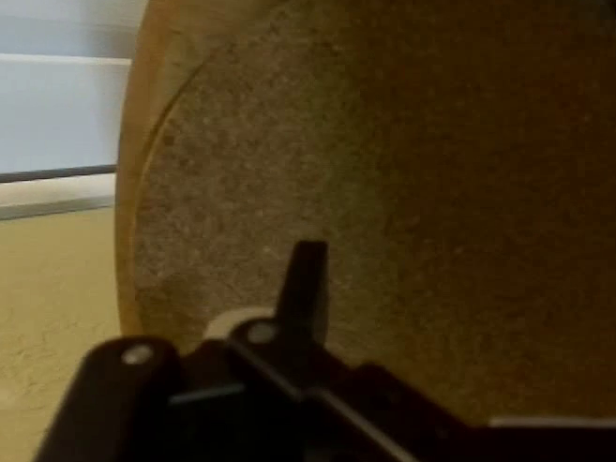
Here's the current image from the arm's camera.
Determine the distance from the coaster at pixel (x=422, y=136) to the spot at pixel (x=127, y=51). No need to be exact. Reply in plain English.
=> 637 millimeters
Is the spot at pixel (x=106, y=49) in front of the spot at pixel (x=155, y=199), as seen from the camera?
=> no
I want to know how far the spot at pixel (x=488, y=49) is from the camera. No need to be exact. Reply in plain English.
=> 197 millimeters, roughly.
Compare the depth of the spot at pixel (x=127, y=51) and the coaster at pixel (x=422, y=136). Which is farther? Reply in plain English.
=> The more distant is the spot at pixel (x=127, y=51).
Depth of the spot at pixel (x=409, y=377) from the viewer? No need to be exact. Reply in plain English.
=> Estimated at 219 millimeters.
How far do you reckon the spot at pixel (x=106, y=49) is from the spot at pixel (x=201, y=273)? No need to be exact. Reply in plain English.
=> 611 millimeters
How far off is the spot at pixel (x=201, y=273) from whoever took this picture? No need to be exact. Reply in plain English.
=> That's 210 millimeters.
